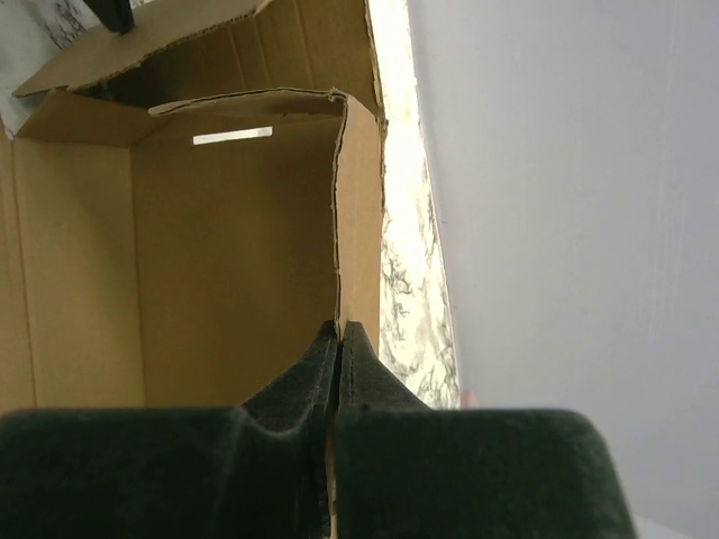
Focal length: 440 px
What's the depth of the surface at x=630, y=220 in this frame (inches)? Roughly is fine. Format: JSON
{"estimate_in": 17}
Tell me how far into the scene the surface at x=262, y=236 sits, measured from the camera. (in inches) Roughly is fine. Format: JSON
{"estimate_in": 8}
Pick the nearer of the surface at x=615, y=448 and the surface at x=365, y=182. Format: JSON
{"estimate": "surface at x=365, y=182"}
